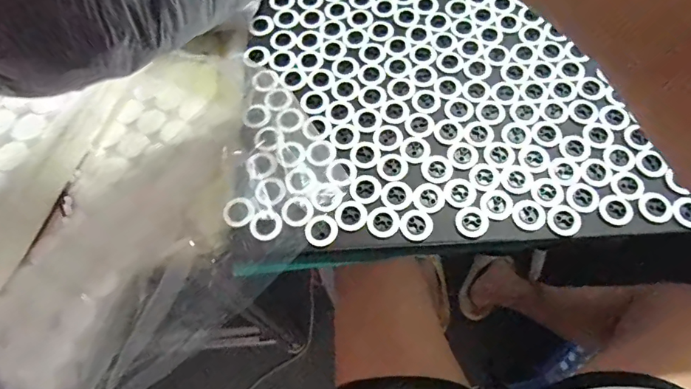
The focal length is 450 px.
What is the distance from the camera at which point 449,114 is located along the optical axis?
44.1 centimetres

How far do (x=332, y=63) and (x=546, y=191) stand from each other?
0.820 ft

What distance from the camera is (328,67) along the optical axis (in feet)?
1.551

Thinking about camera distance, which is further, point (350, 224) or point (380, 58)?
point (380, 58)

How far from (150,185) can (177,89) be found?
0.355ft

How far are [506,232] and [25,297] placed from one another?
40.8 cm

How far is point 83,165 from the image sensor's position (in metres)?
0.438

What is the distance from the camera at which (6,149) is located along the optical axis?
0.393m

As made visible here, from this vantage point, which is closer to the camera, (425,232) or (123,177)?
(425,232)

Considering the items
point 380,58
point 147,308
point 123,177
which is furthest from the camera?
point 380,58

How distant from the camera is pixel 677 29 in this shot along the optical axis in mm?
142

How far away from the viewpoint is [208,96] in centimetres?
45.9

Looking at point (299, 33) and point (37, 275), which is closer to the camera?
point (37, 275)

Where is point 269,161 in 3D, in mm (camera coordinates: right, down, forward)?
(-71, -31, 422)

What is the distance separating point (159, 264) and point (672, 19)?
1.248 feet

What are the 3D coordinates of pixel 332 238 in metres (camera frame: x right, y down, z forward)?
(-0.011, 0.038, 0.389)

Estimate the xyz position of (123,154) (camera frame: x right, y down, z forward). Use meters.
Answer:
(-0.212, -0.038, 0.441)

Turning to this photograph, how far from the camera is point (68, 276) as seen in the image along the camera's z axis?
0.388m

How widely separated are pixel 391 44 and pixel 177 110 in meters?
0.231

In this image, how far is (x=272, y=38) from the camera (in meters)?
0.490

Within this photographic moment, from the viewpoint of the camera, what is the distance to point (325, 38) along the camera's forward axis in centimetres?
48.9

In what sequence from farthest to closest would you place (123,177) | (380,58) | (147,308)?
1. (380,58)
2. (123,177)
3. (147,308)

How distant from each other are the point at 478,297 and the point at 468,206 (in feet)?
2.047
